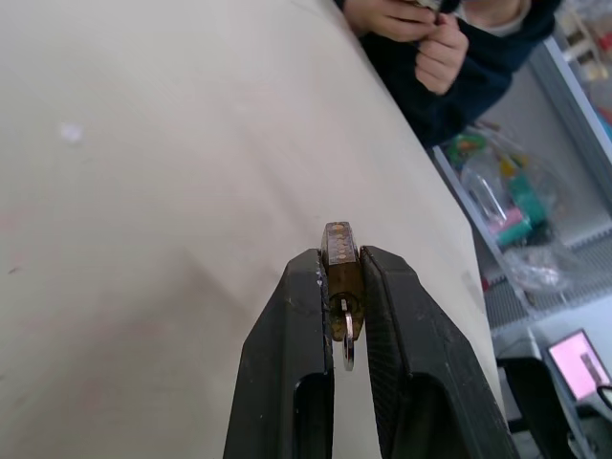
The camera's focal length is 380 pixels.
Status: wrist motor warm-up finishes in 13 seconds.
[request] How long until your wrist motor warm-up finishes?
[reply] The wrist motor warm-up finishes in 13 seconds.
[request] what is distance of the brass padlock at pixel (x=341, y=272) to the camera
In centimeters, please. Just the number.
[reply] 9.4
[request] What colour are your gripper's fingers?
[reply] Black
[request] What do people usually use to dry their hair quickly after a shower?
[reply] A hair dryer
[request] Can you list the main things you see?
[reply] gripper, small metal object, table, hands, bin of items
[request] Is the spot at pixel (x=207, y=269) or is the spot at pixel (x=394, y=285) the farther one from the camera?
[reply] spot at pixel (x=207, y=269)
[request] Please compute the straight-line distance between the spot at pixel (x=213, y=196) and the brass padlock at pixel (x=341, y=272). In centimeters, please. Just the number.
[reply] 5.7
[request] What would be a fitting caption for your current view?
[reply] Gripper holding a small item above a table
